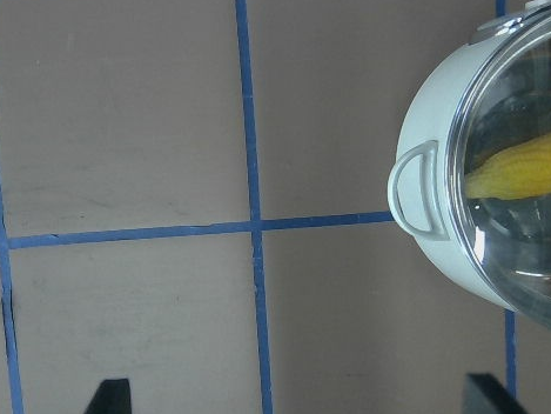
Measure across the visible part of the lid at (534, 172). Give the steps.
Real span ≈ 21.6 cm
Endpoints: (534, 14), (534, 318)
Apparent span = 318 − 14 = 304 px
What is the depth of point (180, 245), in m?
0.51
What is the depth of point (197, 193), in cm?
51.0
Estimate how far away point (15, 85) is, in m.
0.50
